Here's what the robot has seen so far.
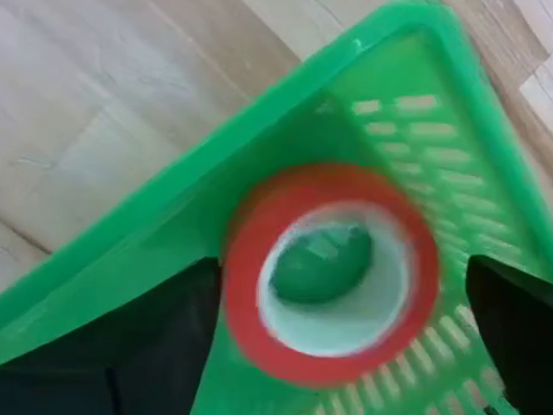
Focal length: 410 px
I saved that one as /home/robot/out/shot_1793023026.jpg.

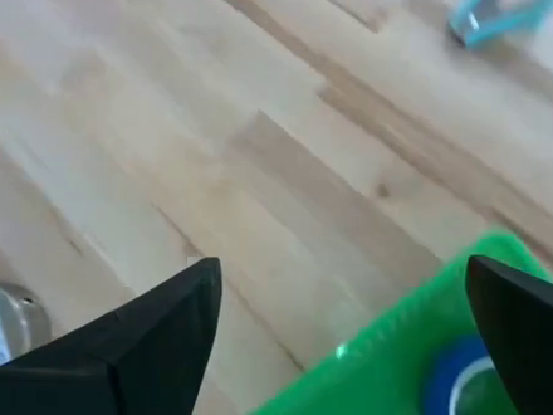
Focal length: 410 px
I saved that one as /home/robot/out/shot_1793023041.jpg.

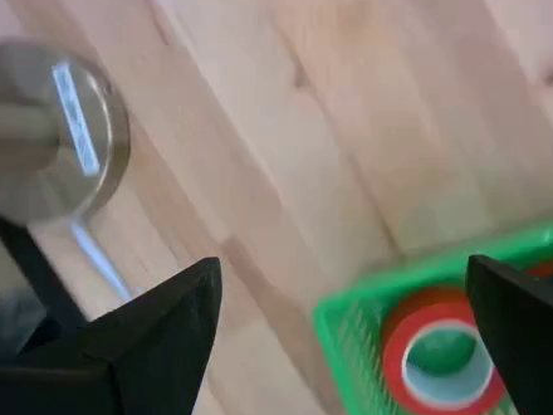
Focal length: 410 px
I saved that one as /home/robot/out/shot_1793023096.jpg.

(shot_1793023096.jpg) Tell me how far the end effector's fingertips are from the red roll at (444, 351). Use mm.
Around 128 millimetres.
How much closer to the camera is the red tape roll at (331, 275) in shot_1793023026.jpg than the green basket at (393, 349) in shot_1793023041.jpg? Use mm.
84 millimetres.
